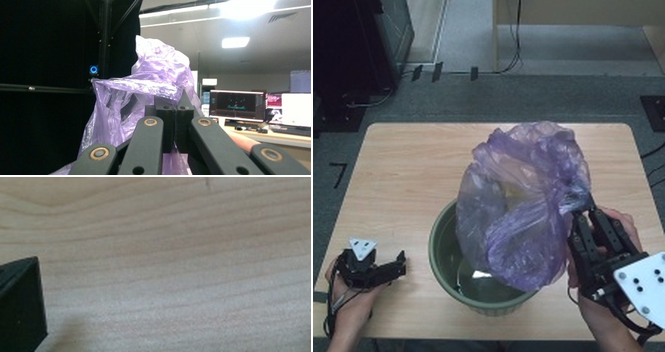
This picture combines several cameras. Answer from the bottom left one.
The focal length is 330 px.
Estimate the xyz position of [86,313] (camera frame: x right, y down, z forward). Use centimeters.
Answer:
(-2.2, 1.6, 10.9)

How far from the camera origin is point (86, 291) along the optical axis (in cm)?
11.2

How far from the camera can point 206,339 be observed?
103 mm

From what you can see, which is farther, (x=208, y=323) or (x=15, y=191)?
(x=15, y=191)

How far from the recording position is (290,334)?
10.2 cm

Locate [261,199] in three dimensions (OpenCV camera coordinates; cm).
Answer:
(4.1, -2.5, 12.5)

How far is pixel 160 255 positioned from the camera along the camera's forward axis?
0.12 metres

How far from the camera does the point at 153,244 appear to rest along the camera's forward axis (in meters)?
0.12

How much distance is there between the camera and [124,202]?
0.13m

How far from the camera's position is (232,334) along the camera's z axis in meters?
0.10

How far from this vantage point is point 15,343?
7.5cm

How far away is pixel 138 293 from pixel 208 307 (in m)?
0.02

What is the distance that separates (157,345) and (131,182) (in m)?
0.07

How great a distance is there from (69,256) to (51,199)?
0.091 ft

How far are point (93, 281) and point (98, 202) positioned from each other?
3.3 centimetres

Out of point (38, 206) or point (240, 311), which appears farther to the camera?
point (38, 206)

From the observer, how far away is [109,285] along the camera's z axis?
0.11 meters

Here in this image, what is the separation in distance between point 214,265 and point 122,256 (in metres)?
0.03

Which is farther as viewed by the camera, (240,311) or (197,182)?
(197,182)

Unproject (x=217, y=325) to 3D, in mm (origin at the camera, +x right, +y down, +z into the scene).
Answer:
(20, 19, 104)
